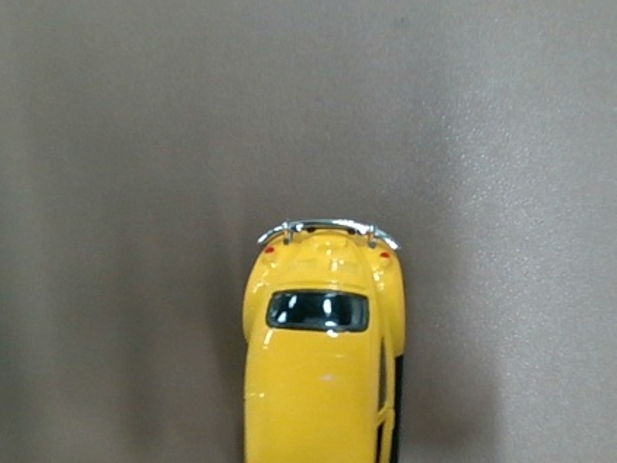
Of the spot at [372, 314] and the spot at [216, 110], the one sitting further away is the spot at [216, 110].
